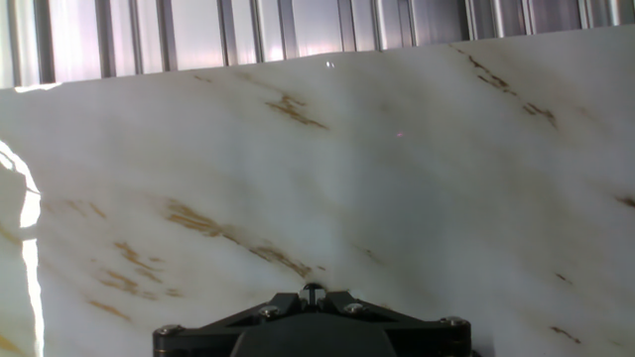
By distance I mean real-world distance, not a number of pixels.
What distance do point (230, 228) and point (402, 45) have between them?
0.544 feet

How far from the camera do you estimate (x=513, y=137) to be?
29.6 centimetres

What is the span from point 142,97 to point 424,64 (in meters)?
0.18

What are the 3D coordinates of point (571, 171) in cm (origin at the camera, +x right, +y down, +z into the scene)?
(16.6, -0.2, 29.7)

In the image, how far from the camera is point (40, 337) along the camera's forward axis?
284 millimetres

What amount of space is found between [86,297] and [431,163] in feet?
0.78

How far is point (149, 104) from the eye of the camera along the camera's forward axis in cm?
29.1

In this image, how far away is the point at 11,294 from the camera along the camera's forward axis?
0.933ft

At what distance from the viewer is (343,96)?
0.964 ft

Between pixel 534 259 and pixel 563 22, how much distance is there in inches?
6.30

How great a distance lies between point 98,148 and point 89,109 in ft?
0.08

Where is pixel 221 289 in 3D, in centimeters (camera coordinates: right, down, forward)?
(-6.3, 7.4, 28.8)

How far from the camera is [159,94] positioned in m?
0.29

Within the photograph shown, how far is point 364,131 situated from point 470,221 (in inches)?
3.58

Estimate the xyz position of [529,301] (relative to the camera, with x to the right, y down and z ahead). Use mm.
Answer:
(136, 83, 292)

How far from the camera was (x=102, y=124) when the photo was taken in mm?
290

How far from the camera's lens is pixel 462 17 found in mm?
302

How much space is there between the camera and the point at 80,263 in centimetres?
28.6
